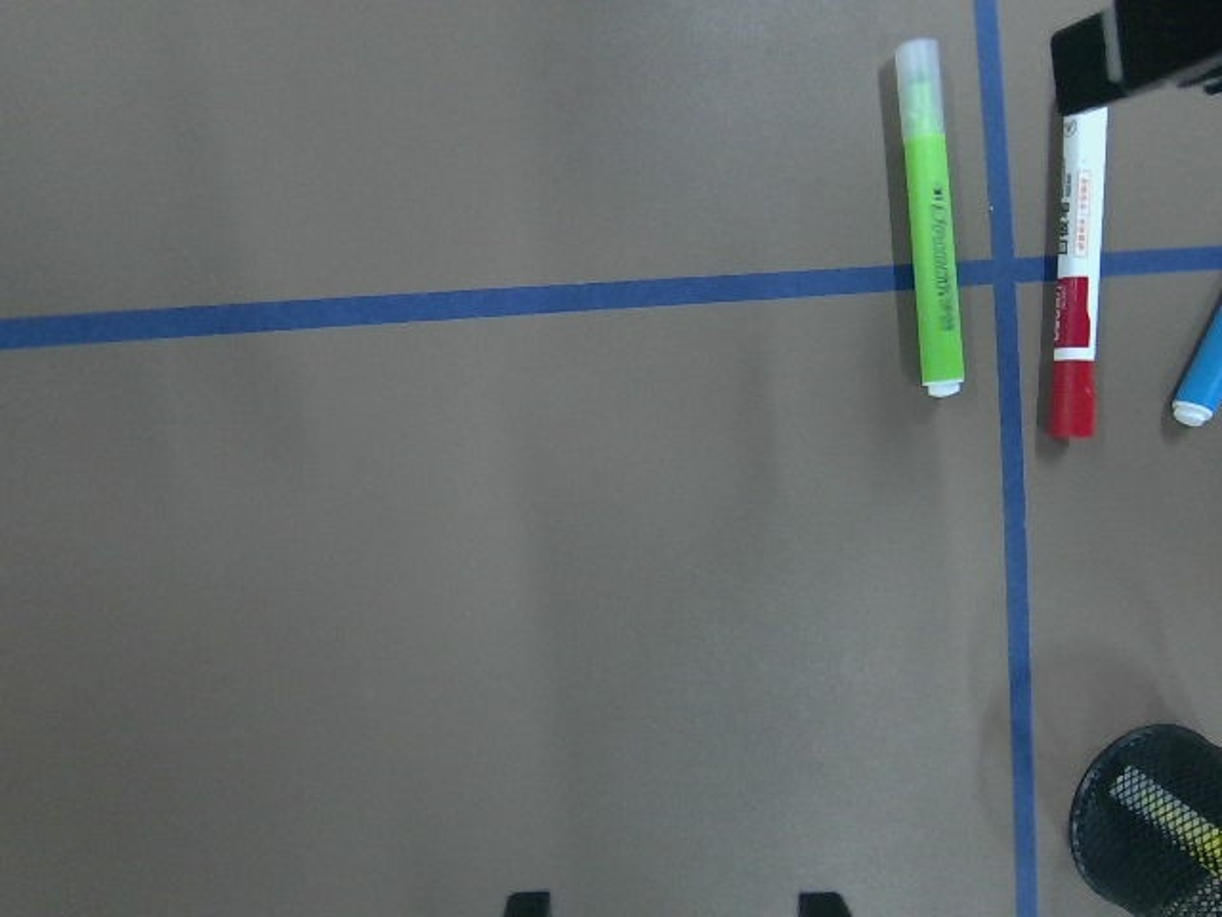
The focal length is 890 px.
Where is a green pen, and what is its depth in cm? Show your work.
Position in the image: (919, 75)
Opposite edges: (916, 41), (945, 397)
Span in pixels = √((945 - 916)² + (397 - 41)²) = 357 px
Physical span ≈ 13.6 cm
Depth = focal length × physical span / span in pixels = 890 × 13.6 / 357 = 33.9 cm
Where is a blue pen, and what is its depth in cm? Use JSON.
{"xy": [1198, 396], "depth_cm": 36.3}
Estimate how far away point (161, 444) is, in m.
0.301
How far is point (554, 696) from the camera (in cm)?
33.2
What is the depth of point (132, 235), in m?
0.295
